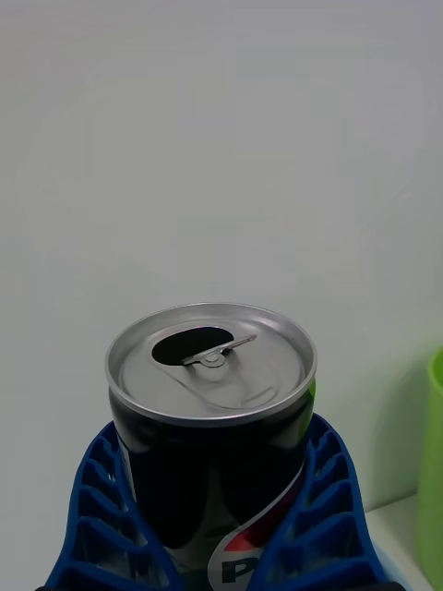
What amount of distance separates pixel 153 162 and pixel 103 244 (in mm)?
69

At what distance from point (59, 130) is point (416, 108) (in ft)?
0.887

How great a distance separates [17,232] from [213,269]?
0.466ft

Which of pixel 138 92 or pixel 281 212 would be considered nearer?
pixel 138 92

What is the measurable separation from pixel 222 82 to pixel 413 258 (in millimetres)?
223

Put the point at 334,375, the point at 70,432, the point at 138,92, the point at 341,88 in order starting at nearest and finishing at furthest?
the point at 138,92 < the point at 341,88 < the point at 70,432 < the point at 334,375

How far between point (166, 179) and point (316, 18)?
0.153 meters

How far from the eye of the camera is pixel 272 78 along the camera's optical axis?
0.257m

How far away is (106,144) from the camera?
0.245 metres

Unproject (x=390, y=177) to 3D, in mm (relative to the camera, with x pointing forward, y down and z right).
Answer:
(300, -100, 142)

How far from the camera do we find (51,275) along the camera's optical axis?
0.262m

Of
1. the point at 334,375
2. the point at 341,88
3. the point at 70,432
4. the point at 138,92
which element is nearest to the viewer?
the point at 138,92

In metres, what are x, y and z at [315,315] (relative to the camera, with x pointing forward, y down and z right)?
(0.325, 0.016, 0.085)

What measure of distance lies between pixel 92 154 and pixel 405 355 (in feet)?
1.119

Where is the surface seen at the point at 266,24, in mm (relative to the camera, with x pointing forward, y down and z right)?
(246, -187, 32)

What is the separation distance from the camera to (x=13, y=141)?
0.765ft

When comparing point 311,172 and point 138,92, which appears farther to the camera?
point 311,172

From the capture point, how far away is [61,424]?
0.302 metres

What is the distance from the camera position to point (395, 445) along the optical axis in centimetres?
41.3

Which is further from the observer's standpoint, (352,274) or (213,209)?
(352,274)

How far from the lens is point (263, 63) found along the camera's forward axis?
0.253m

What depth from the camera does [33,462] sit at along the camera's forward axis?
1.009 ft

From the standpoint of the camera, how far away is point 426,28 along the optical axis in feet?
0.890
